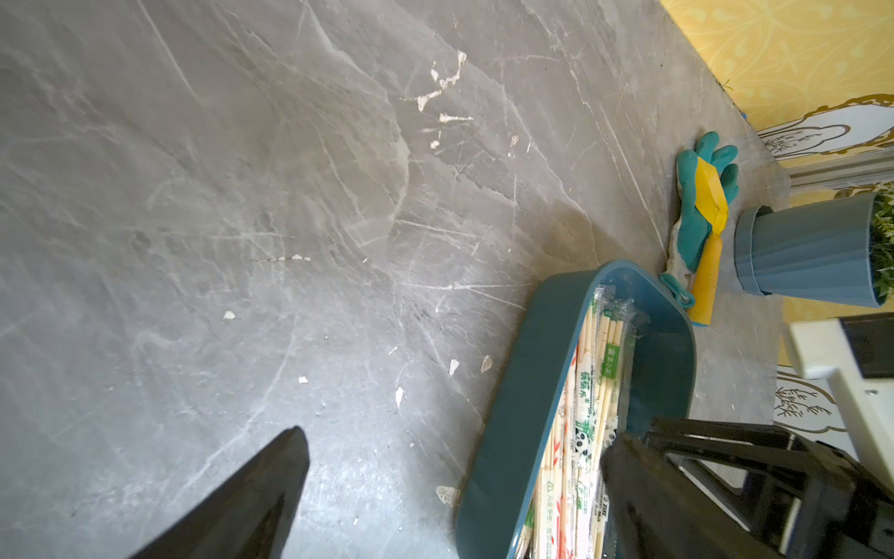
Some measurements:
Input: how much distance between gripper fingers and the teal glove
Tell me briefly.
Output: Something like 16in.
